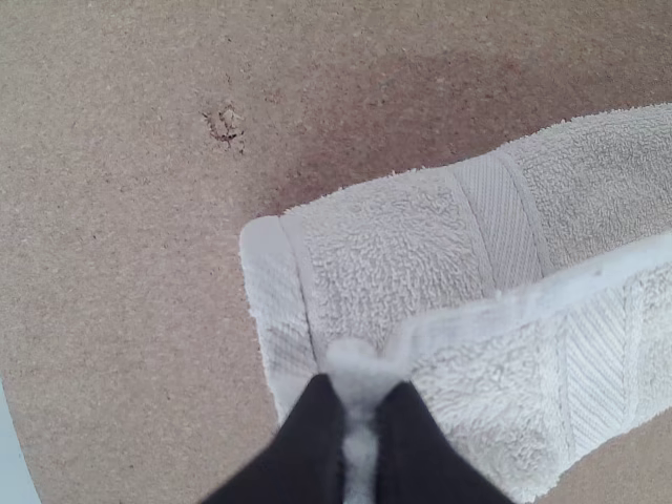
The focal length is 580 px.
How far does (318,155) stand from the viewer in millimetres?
194

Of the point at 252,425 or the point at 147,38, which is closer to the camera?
the point at 147,38

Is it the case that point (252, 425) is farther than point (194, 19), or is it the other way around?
point (252, 425)

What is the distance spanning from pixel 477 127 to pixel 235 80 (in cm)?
8.6

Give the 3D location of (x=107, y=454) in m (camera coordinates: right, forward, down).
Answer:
(-0.106, 0.207, 0.080)

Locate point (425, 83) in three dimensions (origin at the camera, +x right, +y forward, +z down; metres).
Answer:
(0.022, 0.192, -0.062)

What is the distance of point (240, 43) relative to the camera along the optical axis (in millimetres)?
187

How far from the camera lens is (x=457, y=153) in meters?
0.196

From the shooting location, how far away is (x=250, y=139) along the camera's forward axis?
19.2cm

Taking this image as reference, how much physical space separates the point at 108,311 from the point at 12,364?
6.0cm

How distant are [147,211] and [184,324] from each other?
0.043 meters

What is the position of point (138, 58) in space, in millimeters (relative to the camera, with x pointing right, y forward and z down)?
(-82, 186, -75)

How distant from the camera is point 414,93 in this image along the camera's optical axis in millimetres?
192

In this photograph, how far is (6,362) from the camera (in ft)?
0.658

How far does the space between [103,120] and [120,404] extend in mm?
110

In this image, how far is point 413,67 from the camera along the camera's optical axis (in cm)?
19.1

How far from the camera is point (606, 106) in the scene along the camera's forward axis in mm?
195

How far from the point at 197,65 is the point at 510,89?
0.112 m

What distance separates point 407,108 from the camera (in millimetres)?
193

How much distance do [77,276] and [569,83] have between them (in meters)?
0.199
